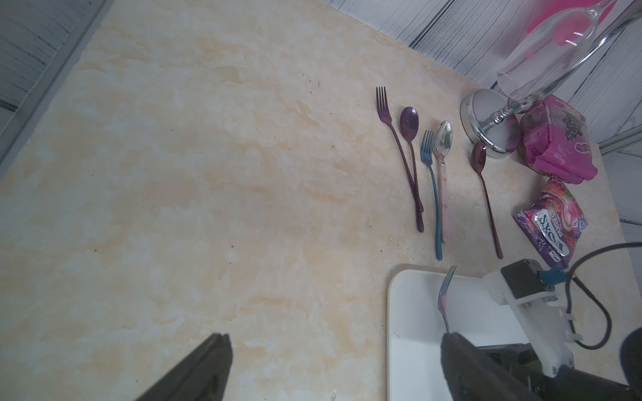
Judging by eye, the point at (213, 339) is 8.9 cm from the camera.
Along the camera's viewing axis, the point at (476, 143) is 44.0 cm out.
From the viewpoint of this photo, the point at (96, 180) is 22.4 cm away.
Seen from the camera, of the point at (516, 236) and the point at (272, 382) the further one is the point at (516, 236).
